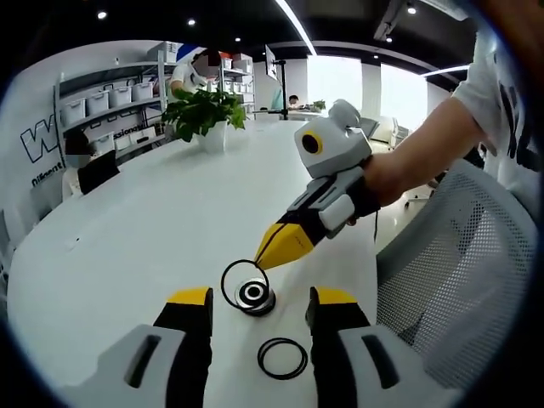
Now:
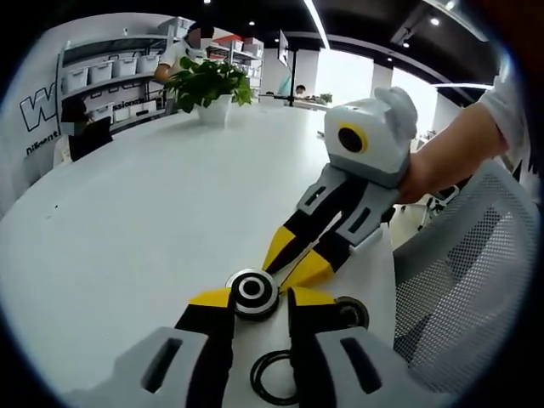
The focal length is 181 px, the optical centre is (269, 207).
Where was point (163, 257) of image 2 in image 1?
[185, 275]
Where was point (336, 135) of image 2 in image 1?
moved
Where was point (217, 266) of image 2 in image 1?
[228, 278]
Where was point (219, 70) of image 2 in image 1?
[212, 99]
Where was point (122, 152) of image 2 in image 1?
[130, 183]
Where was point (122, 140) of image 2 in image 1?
[129, 171]
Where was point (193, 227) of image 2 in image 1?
[206, 249]
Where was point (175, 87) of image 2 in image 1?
[173, 119]
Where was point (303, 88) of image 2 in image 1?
[295, 98]
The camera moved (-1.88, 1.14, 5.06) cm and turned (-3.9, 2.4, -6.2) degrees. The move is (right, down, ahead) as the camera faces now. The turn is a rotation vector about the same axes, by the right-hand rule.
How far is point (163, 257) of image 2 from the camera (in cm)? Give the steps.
Same point in image 1: (185, 275)
Lens distortion: too large to triangulate
Depth ~ 16.2 cm
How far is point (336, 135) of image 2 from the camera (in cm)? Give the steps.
Same point in image 1: it moved, so can't triangulate
Depth ~ 13.1 cm
